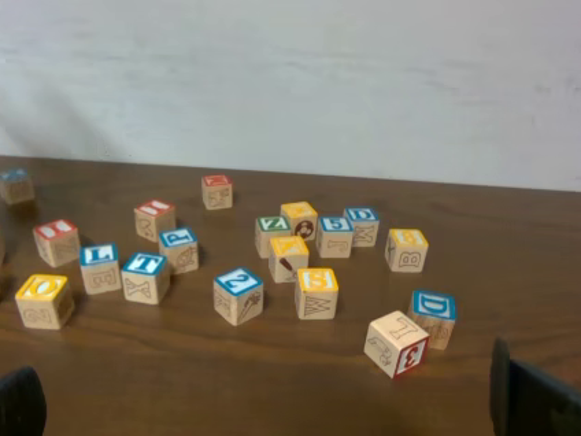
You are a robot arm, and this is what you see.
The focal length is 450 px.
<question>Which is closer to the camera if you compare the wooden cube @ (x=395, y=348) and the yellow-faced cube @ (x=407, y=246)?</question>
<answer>It looks like the wooden cube is nearer.</answer>
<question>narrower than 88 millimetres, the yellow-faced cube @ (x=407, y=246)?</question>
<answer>Yes.</answer>
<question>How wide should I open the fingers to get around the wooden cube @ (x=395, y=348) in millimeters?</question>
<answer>45 millimetres</answer>
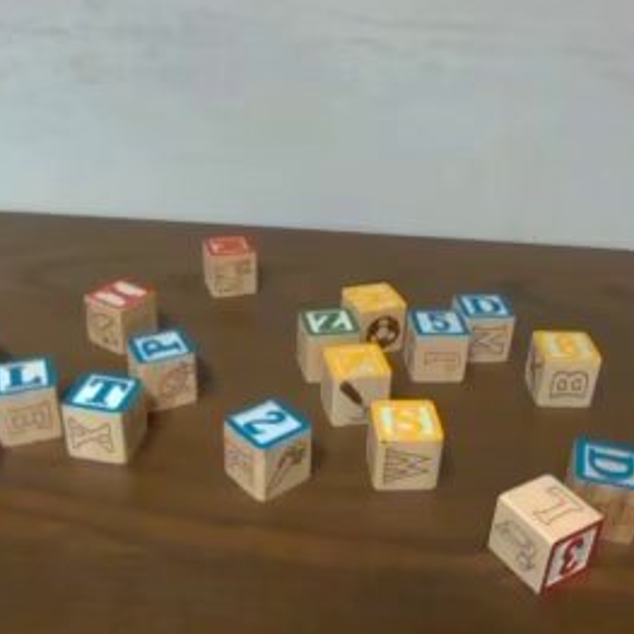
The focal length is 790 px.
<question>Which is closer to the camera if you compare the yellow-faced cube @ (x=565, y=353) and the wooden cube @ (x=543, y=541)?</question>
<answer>It looks like the wooden cube is nearer.</answer>
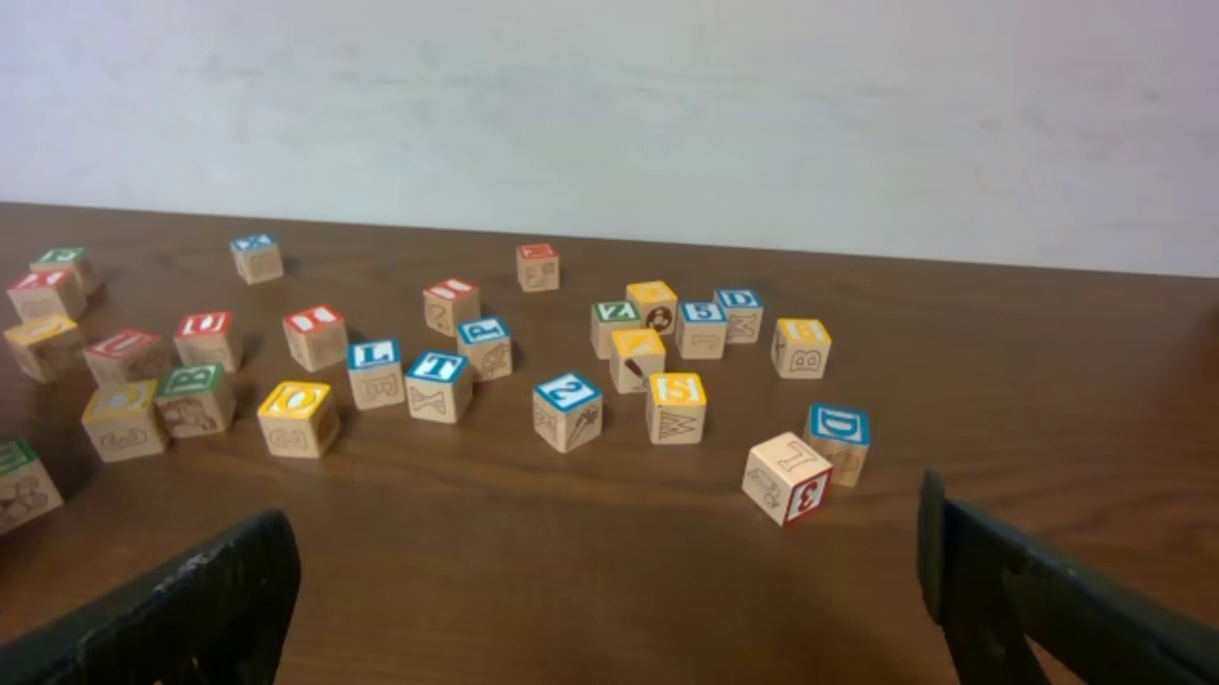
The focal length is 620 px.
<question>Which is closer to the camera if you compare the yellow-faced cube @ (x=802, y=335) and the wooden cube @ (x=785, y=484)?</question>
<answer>It looks like the wooden cube is nearer.</answer>
